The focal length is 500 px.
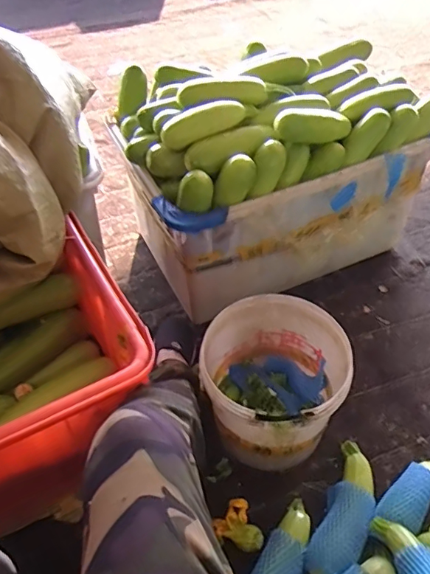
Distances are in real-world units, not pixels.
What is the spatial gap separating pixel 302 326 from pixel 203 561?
1.723 feet

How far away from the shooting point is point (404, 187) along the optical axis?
1.182 m

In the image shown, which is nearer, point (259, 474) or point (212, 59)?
point (259, 474)

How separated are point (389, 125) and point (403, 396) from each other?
1.852 feet

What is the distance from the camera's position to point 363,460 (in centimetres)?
94.0

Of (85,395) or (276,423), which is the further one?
(276,423)

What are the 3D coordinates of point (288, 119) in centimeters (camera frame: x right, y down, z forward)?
(13.8, -31.3, 93.7)

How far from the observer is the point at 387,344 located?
1.164 metres

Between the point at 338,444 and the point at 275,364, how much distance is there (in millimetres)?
196

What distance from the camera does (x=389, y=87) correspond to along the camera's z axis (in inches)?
42.70

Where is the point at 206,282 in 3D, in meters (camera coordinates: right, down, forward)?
(-0.018, -0.011, 1.101)

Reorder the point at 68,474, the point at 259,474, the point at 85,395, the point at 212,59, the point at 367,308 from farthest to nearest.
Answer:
the point at 212,59, the point at 367,308, the point at 259,474, the point at 68,474, the point at 85,395

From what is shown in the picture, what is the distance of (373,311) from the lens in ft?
4.031

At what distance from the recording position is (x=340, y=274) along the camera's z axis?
1.294 m

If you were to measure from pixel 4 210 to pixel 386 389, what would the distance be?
0.837 metres

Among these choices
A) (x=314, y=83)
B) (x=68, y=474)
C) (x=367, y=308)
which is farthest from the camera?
(x=367, y=308)

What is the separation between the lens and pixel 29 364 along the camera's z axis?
37.08 inches

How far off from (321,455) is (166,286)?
564mm

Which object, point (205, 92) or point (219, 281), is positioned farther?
point (219, 281)

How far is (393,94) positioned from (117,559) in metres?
1.023

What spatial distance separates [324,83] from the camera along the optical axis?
3.580 feet

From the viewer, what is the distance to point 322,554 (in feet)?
2.725

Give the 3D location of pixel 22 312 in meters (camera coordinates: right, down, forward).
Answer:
(-0.367, 0.048, 0.941)
